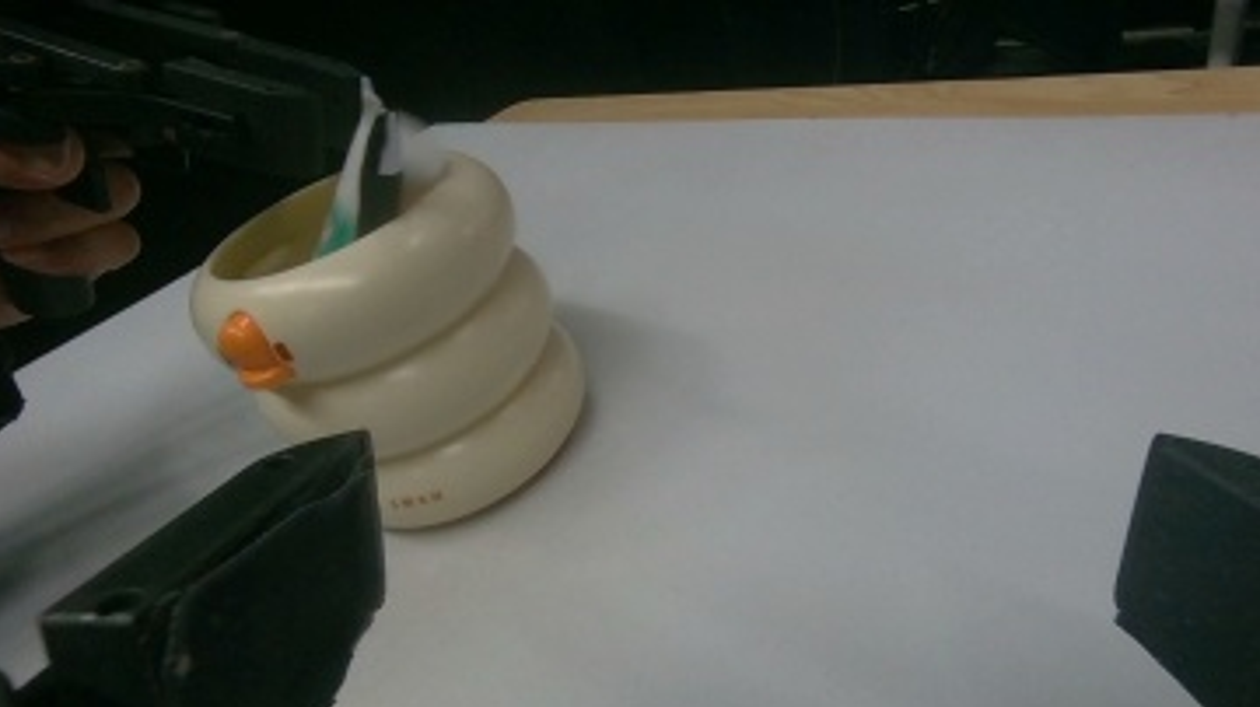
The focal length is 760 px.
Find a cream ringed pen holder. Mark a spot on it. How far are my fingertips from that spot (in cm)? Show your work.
Where the fingertips would meet: pixel (731, 463), depth ≈ 11.2 cm
Cream ringed pen holder: pixel (397, 341), depth ≈ 21.0 cm
Ahead = object depth − fingertip depth = 21.0 − 11.2 = 9.8 cm
Right of the fingertips ≈ -8.4 cm
Down from the fingertips ≈ -2.8 cm
Total distance = √(ahead² + right² + down²) = √(9.8² + (-8.4)² + (-2.8)²) = 13.2 cm
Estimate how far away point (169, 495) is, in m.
0.33
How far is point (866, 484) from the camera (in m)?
0.22
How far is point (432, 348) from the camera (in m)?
0.22
